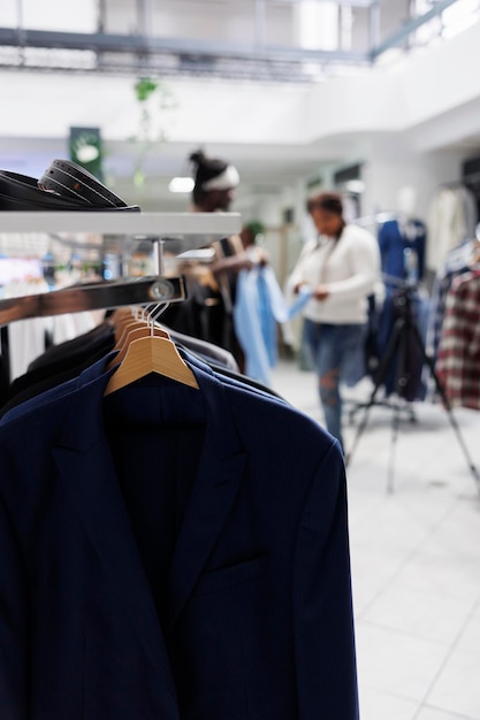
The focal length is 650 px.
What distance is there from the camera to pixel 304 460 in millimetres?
1049

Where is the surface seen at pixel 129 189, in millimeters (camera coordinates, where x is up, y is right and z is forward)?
(2974, -1923, 11258)

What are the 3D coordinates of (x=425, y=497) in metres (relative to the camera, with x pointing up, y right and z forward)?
(-0.76, 1.03, 3.59)

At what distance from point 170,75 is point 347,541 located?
701 cm

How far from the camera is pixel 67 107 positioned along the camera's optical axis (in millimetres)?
6906

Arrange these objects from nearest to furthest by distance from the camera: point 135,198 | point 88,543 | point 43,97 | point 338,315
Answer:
point 88,543
point 338,315
point 43,97
point 135,198

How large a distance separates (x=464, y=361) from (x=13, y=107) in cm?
554

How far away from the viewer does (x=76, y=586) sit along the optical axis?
1.01 metres

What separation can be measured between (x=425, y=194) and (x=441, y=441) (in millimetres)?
4265

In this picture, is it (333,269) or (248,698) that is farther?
(333,269)

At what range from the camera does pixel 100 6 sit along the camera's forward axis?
23.9ft

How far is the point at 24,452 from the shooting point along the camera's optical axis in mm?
978

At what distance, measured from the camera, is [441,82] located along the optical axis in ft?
20.4

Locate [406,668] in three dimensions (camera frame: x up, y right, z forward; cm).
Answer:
(-99, 53, 207)

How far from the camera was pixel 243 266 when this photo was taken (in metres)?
2.81

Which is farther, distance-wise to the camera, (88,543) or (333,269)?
(333,269)

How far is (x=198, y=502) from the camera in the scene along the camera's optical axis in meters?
1.00

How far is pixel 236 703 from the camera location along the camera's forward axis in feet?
3.51

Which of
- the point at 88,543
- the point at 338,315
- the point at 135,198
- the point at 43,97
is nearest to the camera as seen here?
the point at 88,543

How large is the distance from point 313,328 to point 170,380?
10.00ft

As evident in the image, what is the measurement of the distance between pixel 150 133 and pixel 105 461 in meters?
6.78

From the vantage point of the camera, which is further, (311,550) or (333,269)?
(333,269)

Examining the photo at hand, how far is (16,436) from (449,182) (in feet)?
26.3
